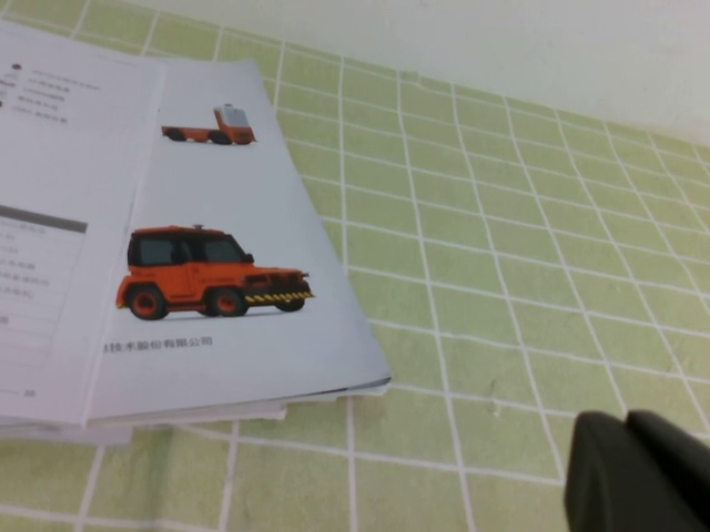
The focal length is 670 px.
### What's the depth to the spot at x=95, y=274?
30.5 centimetres.

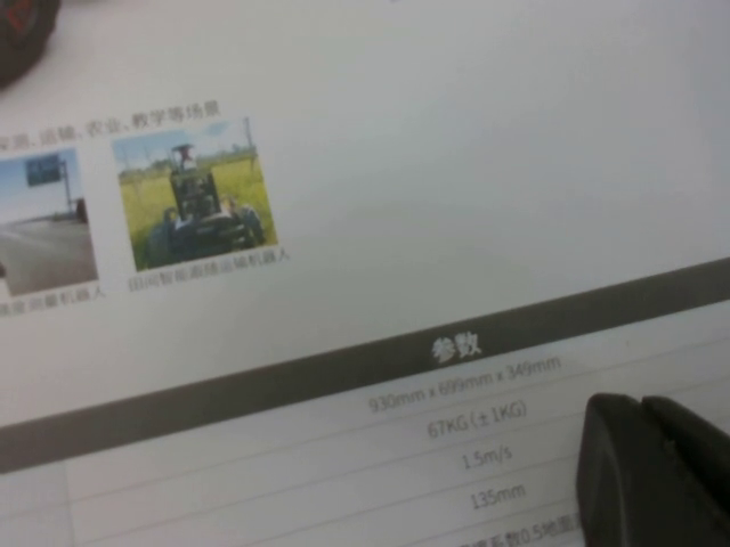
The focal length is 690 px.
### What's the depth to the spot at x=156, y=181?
13.1 centimetres.

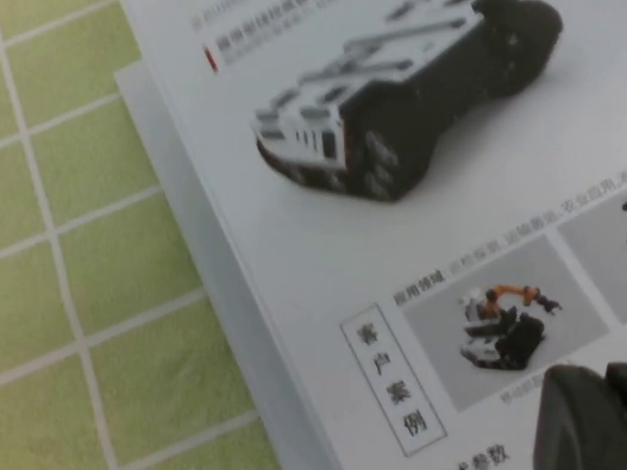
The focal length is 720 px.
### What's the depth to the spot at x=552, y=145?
21.3 centimetres.

